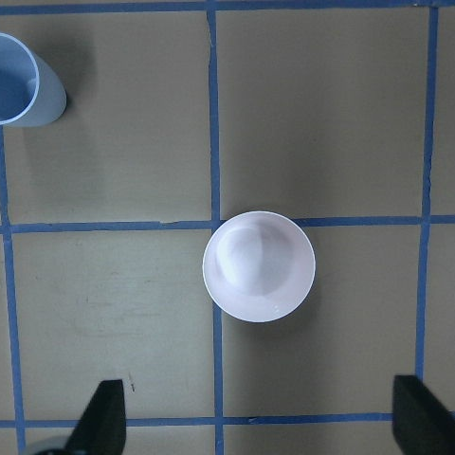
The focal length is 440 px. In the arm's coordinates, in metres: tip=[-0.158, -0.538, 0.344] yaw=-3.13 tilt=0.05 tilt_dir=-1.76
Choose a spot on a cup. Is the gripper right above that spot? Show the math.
Cup: at (3, 84)
Spot straight below the gripper: (231, 260)
Error right in the picture ~ -0.236 m
Error up in the picture ~ 0.194 m
Picture right, in the arm's axes = (cos(yaw), sin(yaw)) = (cos(-3.13), sin(-3.13)) = (-1.000, -0.012)
Picture up, in the arm's axes = (-sin(yaw), cos(yaw)) = (0.012, -1.000)
Move = error right * picture right + error up * picture up = -0.236 * (-1.000, -0.012) + 0.194 * (0.012, -1.000) = (0.238, -0.191) m
Goal = tip + move = (-0.158, -0.538) + (0.238, -0.191) = (0.080, -0.729) m
Length of the move = sqrt(0.238**2 + (-0.191)**2) = 0.305 m
Lined up (within 0.02 m)? 0.305 >= 0.02, so no
